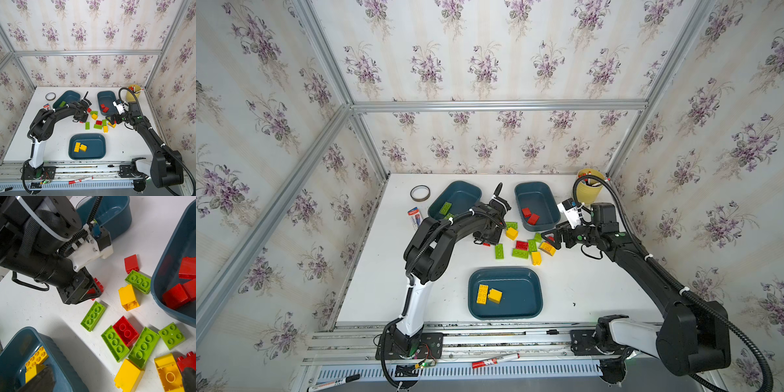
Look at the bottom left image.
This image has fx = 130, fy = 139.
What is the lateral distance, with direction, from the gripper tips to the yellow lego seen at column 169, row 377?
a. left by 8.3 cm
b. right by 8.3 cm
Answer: b. right by 8.3 cm
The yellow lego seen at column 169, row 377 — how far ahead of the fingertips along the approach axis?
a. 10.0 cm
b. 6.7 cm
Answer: b. 6.7 cm
